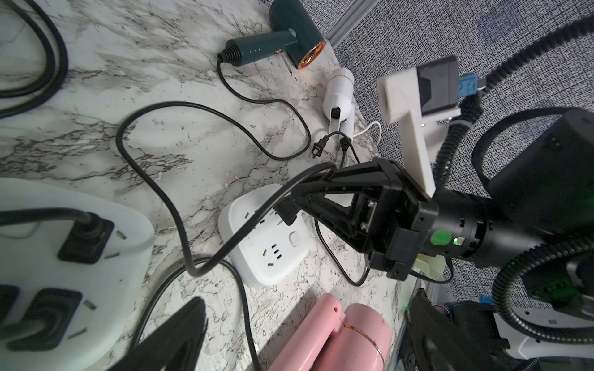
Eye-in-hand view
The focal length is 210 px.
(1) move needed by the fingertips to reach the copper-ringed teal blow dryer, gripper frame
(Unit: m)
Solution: 0.014 meters left, then 0.153 meters up, then 0.414 meters forward.
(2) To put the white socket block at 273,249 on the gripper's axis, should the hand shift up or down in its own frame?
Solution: Down.
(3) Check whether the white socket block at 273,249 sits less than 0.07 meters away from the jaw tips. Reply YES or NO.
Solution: NO.
